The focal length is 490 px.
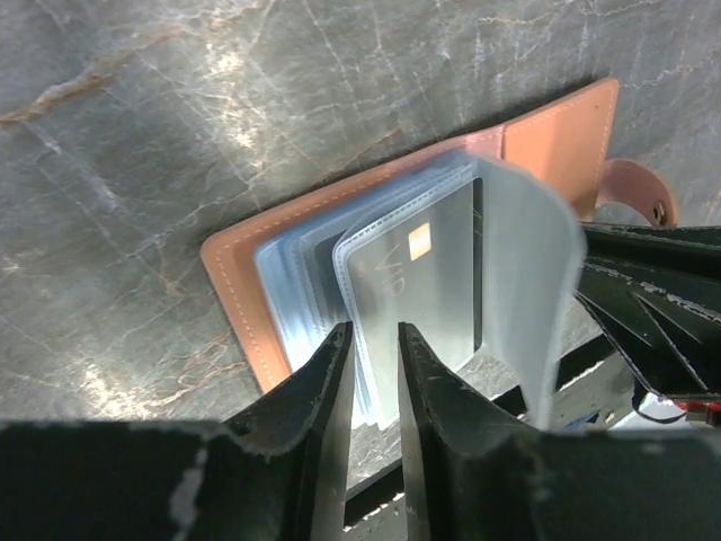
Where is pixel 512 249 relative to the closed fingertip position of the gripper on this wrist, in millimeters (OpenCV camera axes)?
(46, -26, 13)

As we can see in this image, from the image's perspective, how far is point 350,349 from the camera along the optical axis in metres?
0.124

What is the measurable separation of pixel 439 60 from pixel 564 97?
0.186 ft

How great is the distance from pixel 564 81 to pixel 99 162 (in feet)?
0.489

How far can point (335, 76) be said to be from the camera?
0.125 meters

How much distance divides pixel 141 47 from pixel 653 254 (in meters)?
0.179

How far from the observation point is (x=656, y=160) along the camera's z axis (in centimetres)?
22.8

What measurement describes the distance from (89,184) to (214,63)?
0.126 feet

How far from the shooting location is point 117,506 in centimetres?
3.1

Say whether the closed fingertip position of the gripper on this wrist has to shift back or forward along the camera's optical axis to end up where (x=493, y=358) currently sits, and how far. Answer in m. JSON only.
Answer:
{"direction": "forward", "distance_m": 0.095}

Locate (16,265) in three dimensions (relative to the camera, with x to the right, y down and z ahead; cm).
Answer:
(-7.6, -0.1, 11.1)

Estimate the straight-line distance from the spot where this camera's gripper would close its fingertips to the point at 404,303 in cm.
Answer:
1.8

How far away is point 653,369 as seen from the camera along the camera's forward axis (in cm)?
19.7

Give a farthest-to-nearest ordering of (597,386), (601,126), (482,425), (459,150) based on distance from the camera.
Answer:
(597,386)
(601,126)
(459,150)
(482,425)

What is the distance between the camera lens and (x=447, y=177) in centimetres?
14.9

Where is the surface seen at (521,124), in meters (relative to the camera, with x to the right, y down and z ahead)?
(0.054, -0.049, 0.161)

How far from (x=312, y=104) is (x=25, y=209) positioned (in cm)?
6.9

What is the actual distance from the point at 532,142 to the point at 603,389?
0.256 meters

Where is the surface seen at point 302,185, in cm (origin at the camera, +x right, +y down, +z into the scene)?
(-1.6, -2.4, 13.7)

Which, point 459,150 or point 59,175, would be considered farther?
point 459,150

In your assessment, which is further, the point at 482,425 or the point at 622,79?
the point at 622,79

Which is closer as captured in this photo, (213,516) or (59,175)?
(213,516)

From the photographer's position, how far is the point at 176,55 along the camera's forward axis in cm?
10.5

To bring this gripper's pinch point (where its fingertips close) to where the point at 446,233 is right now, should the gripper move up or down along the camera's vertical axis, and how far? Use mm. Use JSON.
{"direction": "up", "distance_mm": 31}

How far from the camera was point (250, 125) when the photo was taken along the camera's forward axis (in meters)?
0.121

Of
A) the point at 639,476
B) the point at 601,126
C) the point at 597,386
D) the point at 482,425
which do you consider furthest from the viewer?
the point at 597,386

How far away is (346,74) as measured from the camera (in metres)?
0.127
